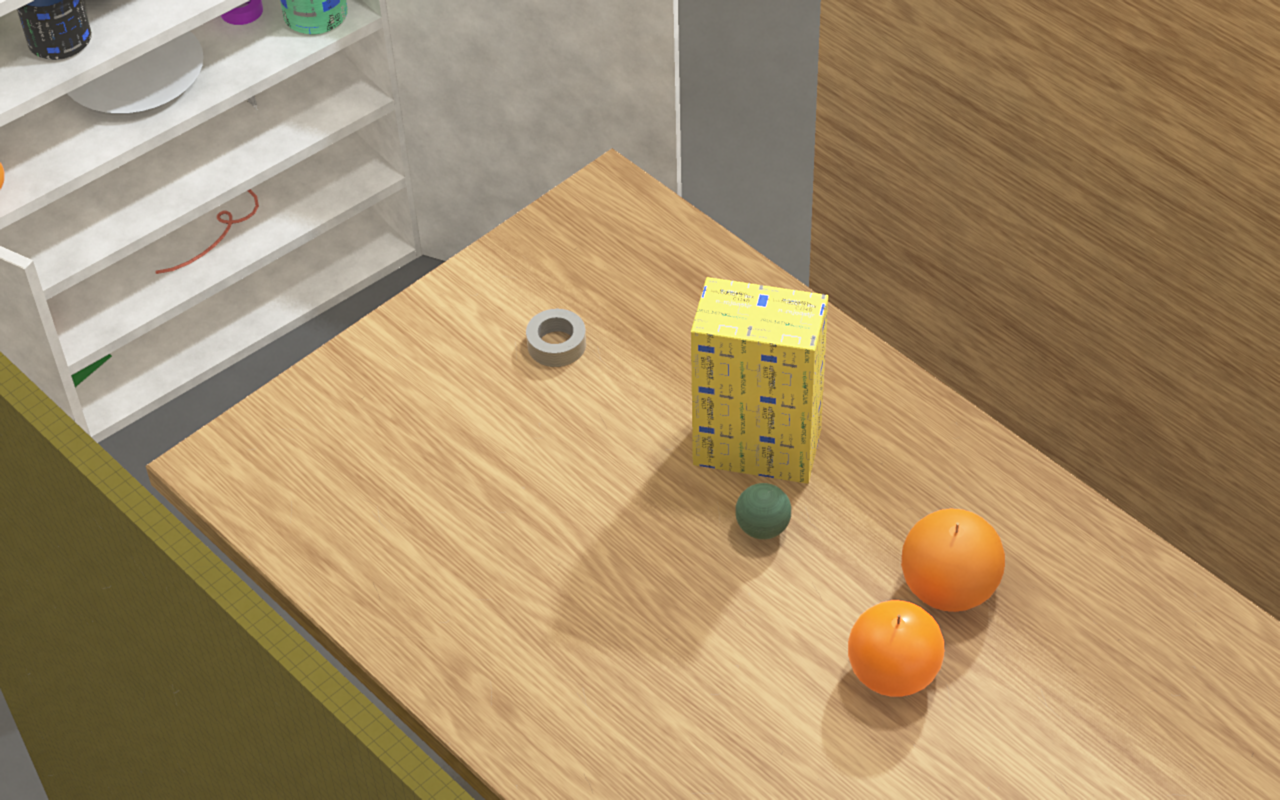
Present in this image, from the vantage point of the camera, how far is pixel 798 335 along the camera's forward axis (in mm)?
1830

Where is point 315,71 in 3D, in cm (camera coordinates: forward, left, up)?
(324.3, 45.5, 46.1)

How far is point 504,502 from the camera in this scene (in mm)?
1946

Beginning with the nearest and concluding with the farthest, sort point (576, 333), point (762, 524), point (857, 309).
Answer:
point (762, 524) < point (576, 333) < point (857, 309)

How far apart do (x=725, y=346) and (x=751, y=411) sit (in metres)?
0.08

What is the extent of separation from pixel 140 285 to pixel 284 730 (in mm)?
1914

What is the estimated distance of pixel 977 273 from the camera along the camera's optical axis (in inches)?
95.49

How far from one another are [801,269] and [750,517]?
61.23 inches

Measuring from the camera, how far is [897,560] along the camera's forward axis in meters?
1.90

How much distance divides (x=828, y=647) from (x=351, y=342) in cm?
52.8

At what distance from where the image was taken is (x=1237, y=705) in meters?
1.80

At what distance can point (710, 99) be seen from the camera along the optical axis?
3.65 meters

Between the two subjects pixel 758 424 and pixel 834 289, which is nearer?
pixel 758 424

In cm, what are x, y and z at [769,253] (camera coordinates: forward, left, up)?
(342.8, -19.2, 21.7)

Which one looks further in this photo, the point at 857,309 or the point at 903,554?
the point at 857,309

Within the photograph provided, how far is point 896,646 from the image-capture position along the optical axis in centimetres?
176.4

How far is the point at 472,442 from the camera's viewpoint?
78.32 inches

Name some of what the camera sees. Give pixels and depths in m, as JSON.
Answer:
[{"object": "ball", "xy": [763, 511], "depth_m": 1.880}]
